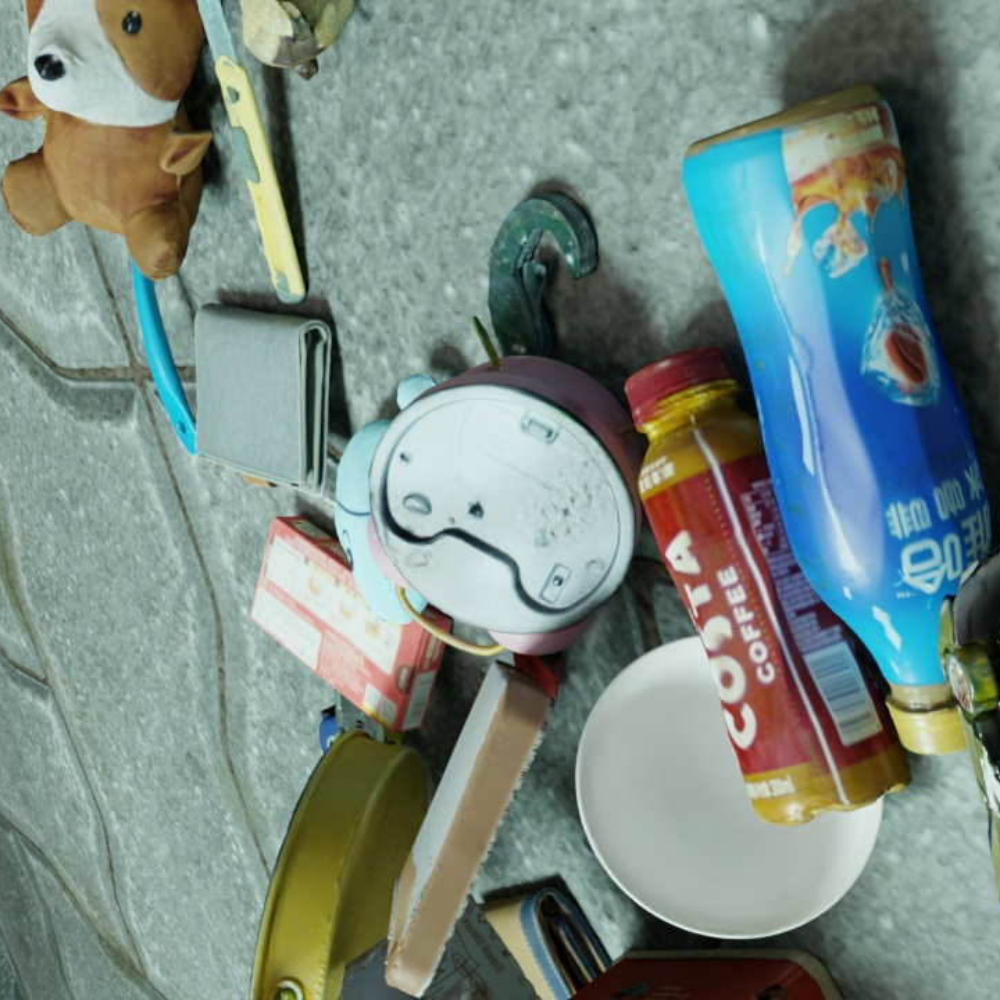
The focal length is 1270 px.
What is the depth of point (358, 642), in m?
0.776
